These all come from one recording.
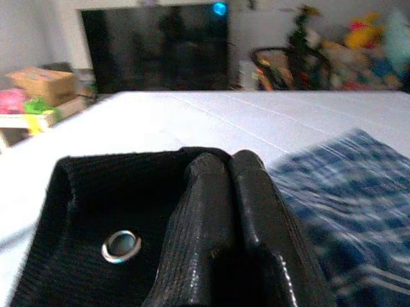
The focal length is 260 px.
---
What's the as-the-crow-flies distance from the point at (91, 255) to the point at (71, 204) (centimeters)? 2
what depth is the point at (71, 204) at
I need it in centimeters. 9
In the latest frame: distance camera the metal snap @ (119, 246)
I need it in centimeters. 9
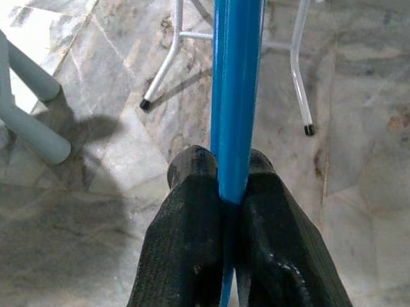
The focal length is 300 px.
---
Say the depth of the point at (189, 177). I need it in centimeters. 7
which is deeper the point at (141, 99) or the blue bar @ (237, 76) point at (141, 99)
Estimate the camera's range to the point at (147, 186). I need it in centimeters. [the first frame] 10
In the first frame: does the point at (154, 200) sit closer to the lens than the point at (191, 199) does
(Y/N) N
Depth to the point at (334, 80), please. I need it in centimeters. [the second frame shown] 94
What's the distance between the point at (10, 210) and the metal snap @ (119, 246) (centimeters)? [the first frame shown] 27
